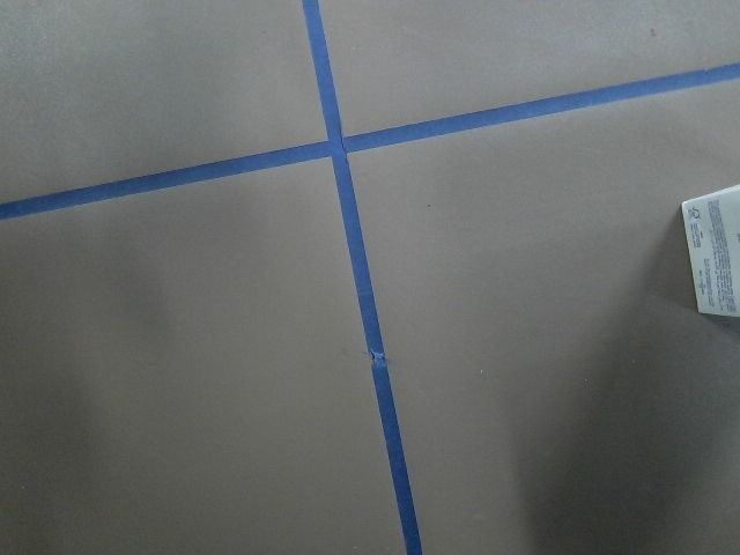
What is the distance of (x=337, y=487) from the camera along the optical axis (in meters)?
0.335

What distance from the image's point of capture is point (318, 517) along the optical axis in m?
0.336

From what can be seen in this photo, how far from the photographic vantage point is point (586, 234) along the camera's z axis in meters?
0.333

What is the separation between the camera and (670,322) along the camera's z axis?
13.11 inches

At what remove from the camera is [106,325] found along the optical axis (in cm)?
33.6

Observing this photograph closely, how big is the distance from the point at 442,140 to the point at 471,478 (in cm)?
21.1

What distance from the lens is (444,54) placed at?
0.332m

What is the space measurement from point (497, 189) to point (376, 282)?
0.095 metres

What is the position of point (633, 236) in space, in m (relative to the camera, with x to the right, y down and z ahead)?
(0.162, -0.027, 0.333)

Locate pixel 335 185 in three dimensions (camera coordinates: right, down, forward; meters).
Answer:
(-0.022, -0.059, 0.334)

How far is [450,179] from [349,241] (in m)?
0.073

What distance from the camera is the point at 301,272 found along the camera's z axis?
0.335 m

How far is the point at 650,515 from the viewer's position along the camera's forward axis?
33.4 cm

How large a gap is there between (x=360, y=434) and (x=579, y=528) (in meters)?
0.149

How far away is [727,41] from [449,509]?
33.8cm

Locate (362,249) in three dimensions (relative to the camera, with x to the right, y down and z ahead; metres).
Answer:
(-0.005, -0.020, 0.335)

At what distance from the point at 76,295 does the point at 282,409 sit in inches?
5.79

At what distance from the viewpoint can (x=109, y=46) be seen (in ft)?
1.096
